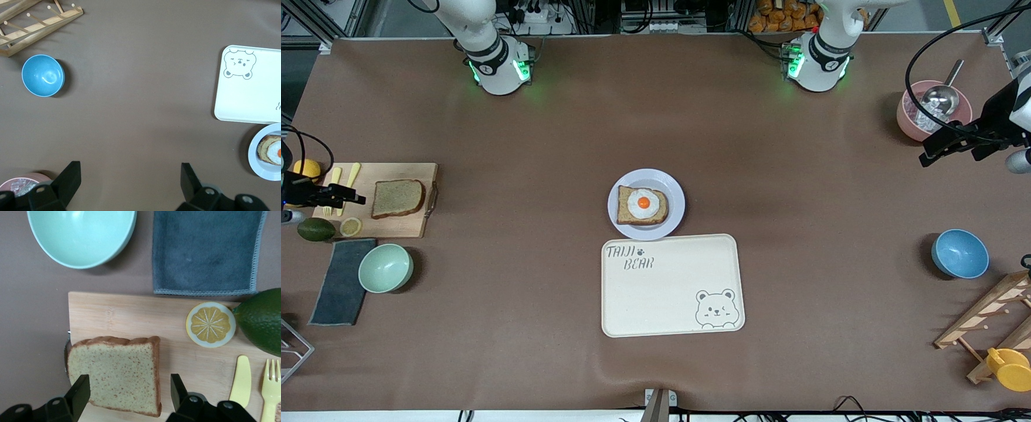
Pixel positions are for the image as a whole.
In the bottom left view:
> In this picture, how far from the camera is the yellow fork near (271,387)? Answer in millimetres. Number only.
204
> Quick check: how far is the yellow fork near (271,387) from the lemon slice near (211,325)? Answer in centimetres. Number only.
10.3
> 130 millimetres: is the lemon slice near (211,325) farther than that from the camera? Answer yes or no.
Yes
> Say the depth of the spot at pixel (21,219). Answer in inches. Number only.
10.4
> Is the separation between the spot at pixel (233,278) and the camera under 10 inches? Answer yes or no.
Yes
